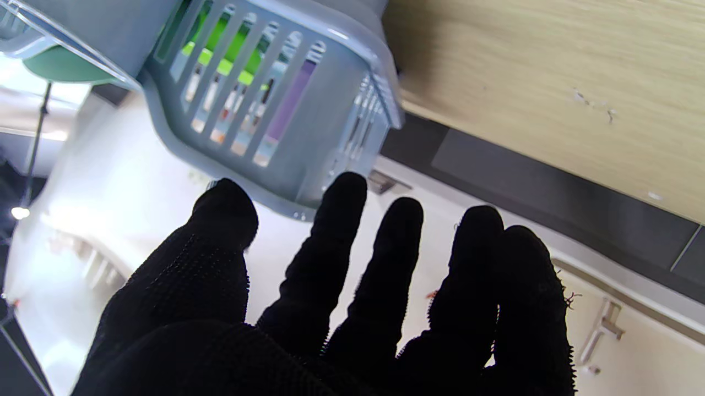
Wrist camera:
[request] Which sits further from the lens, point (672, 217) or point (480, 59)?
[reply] Point (672, 217), I'd say.
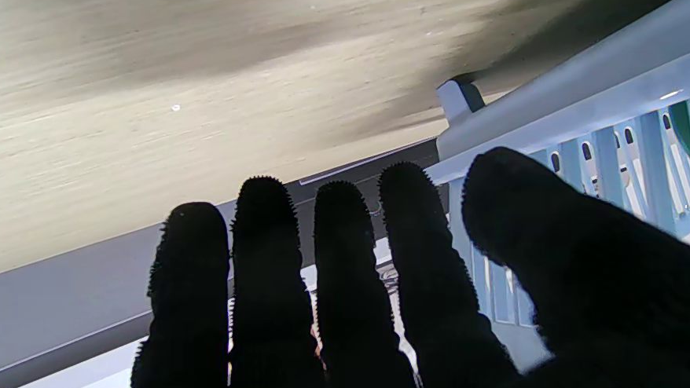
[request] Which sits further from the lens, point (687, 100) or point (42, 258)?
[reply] Point (42, 258), I'd say.
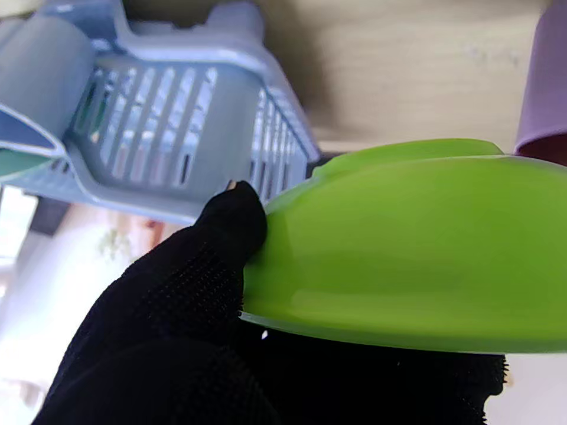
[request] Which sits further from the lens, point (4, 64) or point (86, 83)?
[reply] Point (86, 83), I'd say.
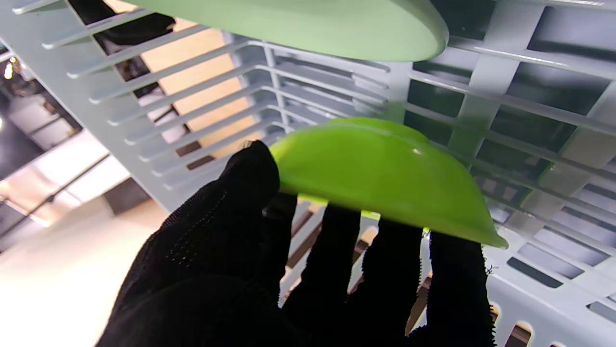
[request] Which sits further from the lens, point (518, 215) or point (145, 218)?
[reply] Point (145, 218), I'd say.
